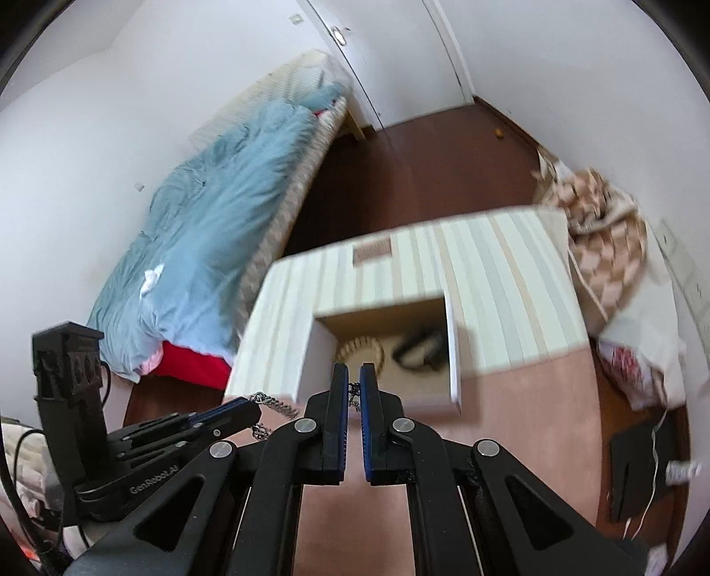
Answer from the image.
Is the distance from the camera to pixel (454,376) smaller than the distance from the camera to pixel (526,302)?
yes

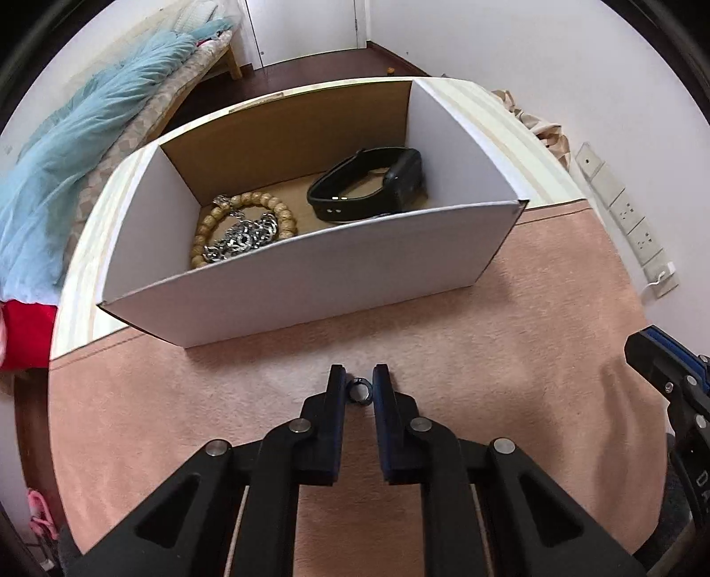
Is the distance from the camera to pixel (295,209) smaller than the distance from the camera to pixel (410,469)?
no

